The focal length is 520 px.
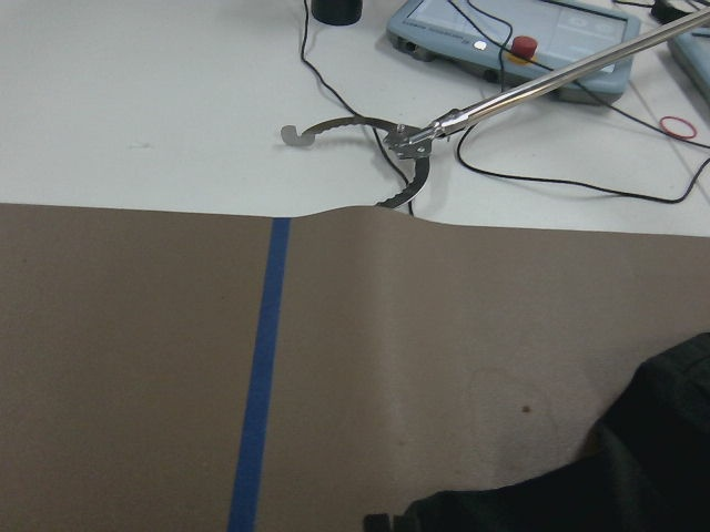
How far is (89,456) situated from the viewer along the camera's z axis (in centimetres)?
20.7

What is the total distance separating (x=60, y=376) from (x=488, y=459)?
19.0 centimetres

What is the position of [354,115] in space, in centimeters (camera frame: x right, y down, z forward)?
(-0.1, -16.7, 56.3)

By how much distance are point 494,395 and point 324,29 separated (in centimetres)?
59.8

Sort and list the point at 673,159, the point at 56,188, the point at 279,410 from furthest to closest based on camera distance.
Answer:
the point at 673,159, the point at 56,188, the point at 279,410

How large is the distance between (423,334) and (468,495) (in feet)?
0.255

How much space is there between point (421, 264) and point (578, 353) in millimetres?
92

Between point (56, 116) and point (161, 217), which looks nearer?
point (161, 217)

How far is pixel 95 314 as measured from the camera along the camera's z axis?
0.250 meters

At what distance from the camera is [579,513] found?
19.9cm

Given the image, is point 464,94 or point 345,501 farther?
point 464,94

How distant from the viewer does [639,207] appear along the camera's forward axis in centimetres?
50.1

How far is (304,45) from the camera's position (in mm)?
655

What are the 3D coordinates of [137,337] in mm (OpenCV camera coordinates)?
(-103, 32, 243)

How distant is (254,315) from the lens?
256 millimetres

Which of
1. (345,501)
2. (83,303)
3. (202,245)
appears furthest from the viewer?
(202,245)

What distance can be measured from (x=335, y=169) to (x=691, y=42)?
1.753 feet

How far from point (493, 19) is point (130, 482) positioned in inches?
26.73

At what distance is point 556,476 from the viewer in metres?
0.211

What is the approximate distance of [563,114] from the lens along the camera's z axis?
0.596 m

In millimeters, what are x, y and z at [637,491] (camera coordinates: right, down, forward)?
(111, 88, 202)

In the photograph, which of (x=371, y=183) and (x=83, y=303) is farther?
(x=371, y=183)

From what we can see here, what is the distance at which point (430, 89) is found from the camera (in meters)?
0.611
